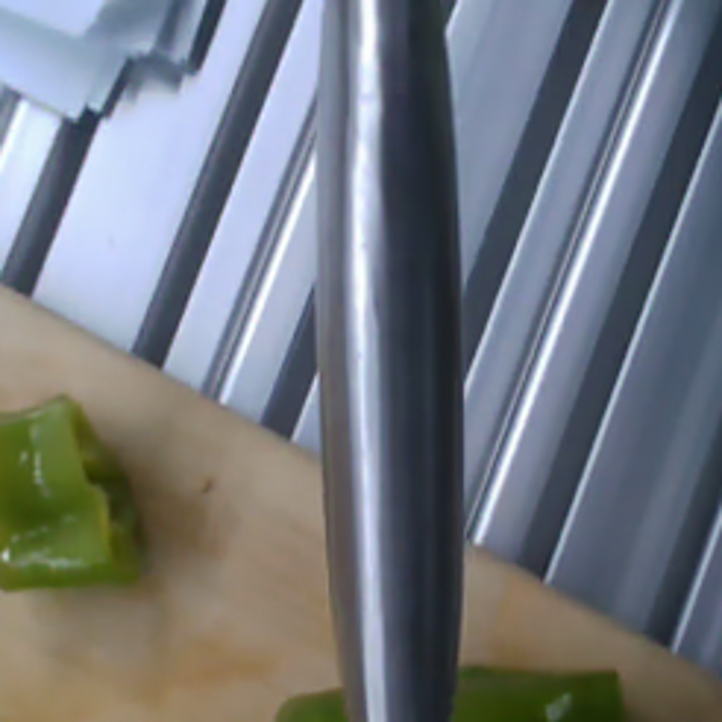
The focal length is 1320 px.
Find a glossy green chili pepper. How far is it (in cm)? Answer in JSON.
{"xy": [51, 479], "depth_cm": 31.8}
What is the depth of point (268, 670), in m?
0.341
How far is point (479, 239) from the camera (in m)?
0.370
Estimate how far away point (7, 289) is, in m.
0.346
